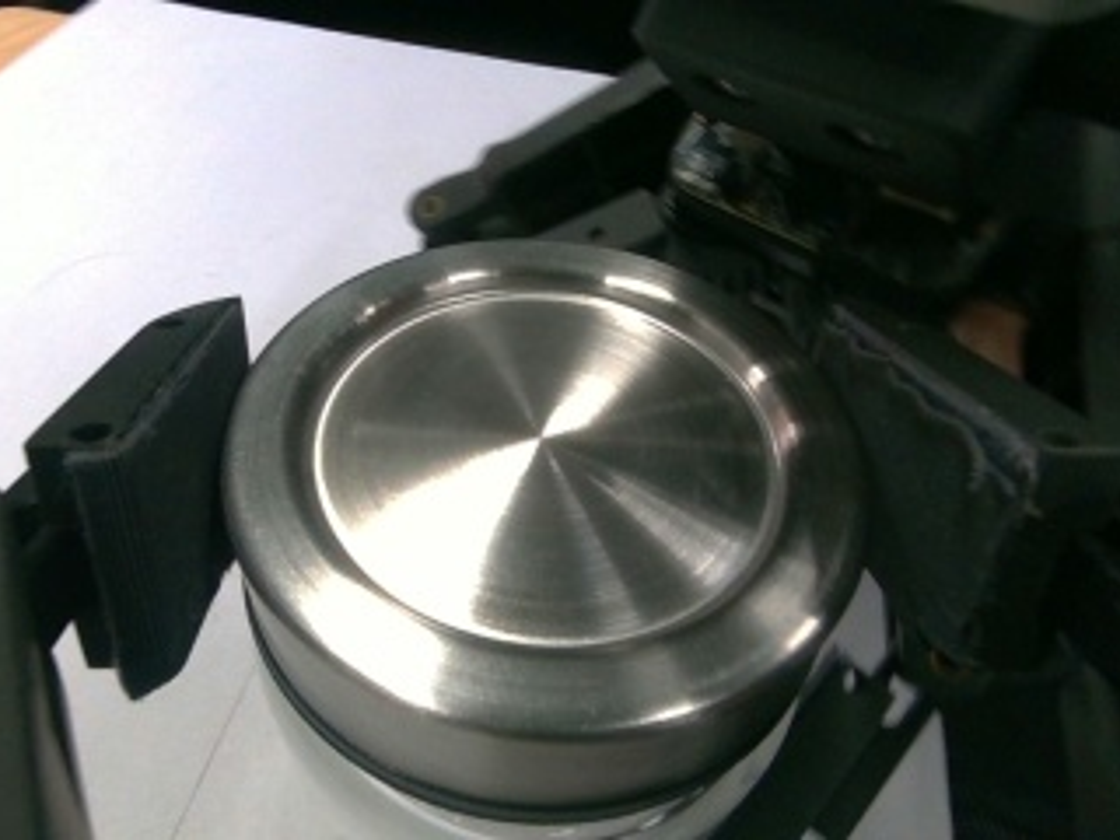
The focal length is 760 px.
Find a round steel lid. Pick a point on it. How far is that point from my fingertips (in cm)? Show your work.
Where the fingertips would meet: pixel (516, 387), depth ≈ 10.8 cm
Round steel lid: pixel (540, 502), depth ≈ 8.2 cm
Ahead = object depth - fingertip depth = 8.2 - 10.8 = -2.6 cm
Right of the fingertips ≈ 0.1 cm
Down from the fingertips ≈ 1.3 cm
Total distance = √(ahead² + right² + down²) = √((-2.6)² + 0.1² + 1.3²) = 2.9 cm
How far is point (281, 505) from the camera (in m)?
0.080
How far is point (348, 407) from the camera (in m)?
0.089
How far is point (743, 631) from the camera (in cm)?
7.4
